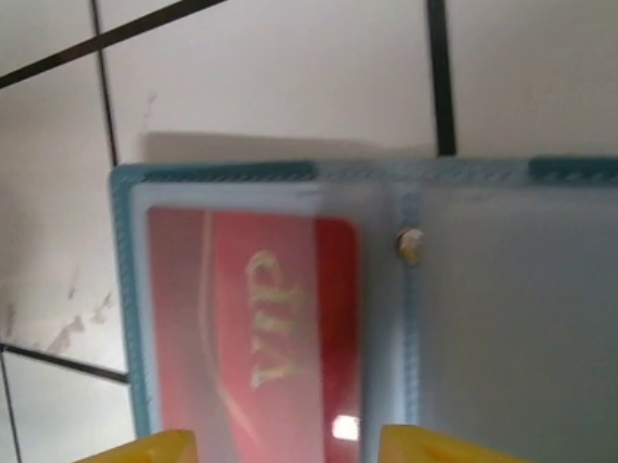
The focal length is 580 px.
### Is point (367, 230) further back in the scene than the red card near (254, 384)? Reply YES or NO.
NO

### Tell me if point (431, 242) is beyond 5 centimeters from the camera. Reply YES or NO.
YES

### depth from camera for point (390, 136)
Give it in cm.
11.0

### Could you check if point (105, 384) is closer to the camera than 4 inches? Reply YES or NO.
NO

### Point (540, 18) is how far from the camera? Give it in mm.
92

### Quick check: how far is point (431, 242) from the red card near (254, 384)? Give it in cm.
5.1

